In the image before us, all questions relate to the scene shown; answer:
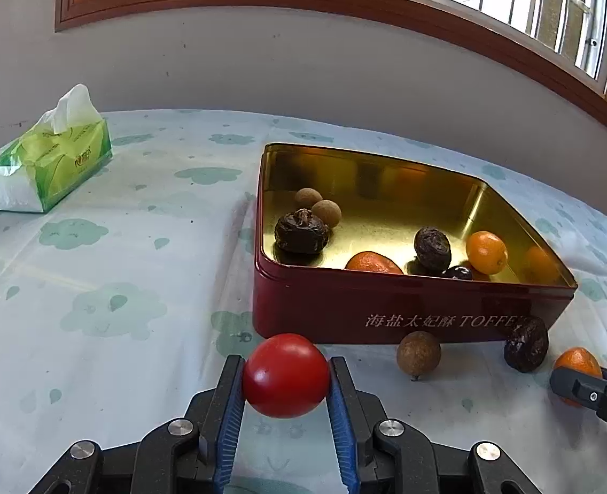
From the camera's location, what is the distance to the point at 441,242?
246mm

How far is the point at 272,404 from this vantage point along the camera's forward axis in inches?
3.93

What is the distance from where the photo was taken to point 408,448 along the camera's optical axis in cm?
6.7

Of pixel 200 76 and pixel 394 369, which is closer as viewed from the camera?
pixel 394 369

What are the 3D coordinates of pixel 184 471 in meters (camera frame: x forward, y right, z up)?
(0.061, -0.028, -0.053)

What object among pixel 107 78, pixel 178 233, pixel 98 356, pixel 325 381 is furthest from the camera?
pixel 107 78

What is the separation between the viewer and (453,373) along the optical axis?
17.0 cm

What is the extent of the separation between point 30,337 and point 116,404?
79 mm

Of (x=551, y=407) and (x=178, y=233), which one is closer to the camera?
(x=551, y=407)

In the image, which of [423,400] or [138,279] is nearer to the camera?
[423,400]

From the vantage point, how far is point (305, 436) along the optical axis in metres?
0.13

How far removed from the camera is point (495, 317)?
18.0 cm

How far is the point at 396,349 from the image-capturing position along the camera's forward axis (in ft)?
0.59

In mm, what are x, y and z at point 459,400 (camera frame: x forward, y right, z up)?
(155, 89, -83)

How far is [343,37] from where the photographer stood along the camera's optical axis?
56.3 centimetres

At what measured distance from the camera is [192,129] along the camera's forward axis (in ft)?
1.49

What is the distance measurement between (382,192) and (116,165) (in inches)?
11.87

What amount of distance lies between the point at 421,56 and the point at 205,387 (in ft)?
2.28

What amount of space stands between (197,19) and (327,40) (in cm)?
27.2

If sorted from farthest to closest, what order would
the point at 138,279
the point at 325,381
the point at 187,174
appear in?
1. the point at 187,174
2. the point at 138,279
3. the point at 325,381

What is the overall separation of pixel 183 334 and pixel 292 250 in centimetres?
9.7

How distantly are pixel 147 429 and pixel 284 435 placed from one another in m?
0.06

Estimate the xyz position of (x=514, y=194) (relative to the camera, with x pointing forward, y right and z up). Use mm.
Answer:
(471, 359, 97)
